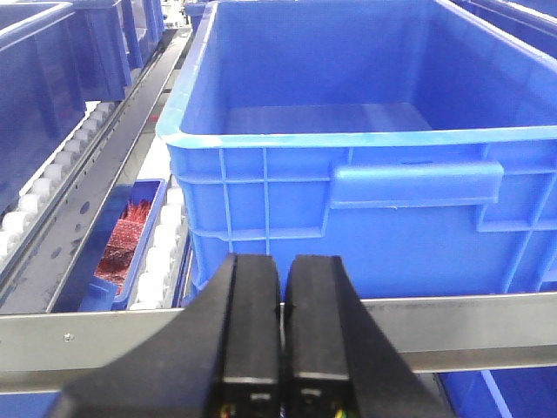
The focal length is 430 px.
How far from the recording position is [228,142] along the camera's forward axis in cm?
26.1

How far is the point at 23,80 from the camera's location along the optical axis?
496mm

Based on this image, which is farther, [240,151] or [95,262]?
[95,262]

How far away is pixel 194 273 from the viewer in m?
0.35

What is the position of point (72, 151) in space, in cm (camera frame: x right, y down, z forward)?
(-27.2, -5.3, 60.0)

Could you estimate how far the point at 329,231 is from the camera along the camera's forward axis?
11.94 inches

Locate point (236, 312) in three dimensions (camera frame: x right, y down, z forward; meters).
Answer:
(-0.007, 0.026, 0.092)

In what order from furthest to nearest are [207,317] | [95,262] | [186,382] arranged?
[95,262]
[207,317]
[186,382]

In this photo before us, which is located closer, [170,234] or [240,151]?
[240,151]

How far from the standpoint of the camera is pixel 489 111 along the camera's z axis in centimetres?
44.0

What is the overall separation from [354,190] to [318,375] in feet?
0.67

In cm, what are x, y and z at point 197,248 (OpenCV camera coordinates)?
(-5.2, 4.3, 31.8)

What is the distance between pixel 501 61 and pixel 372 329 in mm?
414

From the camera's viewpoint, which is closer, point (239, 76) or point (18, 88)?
point (18, 88)

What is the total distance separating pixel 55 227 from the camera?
0.42 metres

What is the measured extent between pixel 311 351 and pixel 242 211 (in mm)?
216

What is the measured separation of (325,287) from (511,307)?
29.9 cm

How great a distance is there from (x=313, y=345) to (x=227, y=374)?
1.7 centimetres

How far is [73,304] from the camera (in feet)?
1.23

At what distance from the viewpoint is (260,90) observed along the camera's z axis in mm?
665

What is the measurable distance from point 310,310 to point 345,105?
2.023 ft

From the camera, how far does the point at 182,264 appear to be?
16.91 inches

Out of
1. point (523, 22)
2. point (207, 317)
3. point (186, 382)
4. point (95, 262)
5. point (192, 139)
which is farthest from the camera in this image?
point (523, 22)
